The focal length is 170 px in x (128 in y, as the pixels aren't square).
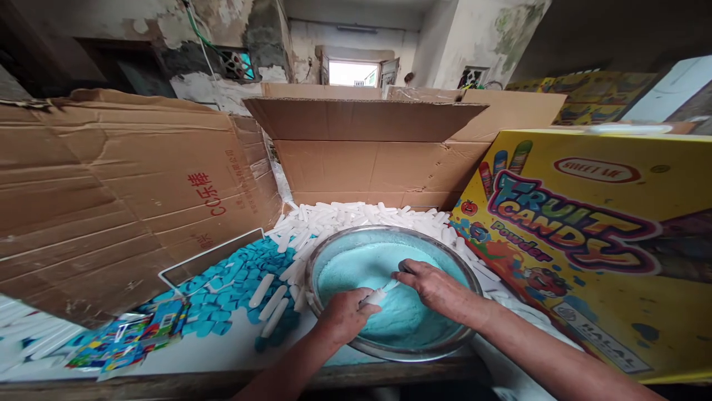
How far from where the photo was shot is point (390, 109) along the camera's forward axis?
0.362 meters

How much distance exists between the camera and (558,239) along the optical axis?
14.19 inches

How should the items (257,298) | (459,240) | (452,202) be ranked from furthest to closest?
(452,202) > (459,240) > (257,298)

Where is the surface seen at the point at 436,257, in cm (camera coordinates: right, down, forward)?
(24.7, 21.2, 50.1)

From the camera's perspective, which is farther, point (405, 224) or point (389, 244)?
point (405, 224)

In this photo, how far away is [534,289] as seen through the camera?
1.336 ft

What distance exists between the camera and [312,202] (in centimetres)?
68.5

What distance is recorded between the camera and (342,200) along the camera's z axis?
0.693m

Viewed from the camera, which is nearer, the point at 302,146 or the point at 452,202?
the point at 302,146

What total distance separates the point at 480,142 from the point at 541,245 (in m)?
0.375

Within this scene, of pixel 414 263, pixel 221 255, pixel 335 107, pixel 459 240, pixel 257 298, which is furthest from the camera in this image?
pixel 459 240

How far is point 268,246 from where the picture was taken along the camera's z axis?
1.734ft

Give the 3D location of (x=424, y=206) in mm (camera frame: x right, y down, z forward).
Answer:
(315, 29, 741)

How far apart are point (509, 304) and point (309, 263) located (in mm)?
473

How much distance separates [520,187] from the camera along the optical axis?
0.430 meters

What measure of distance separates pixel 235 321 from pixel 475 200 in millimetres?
758

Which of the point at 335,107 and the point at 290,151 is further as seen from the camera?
the point at 290,151

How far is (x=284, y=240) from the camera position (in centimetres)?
54.1

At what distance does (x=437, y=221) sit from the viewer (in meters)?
0.686

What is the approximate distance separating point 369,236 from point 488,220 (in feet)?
1.211

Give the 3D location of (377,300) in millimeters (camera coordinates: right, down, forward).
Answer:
(47, 231, 308)

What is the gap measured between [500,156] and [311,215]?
613 millimetres

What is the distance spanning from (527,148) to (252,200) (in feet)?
2.379
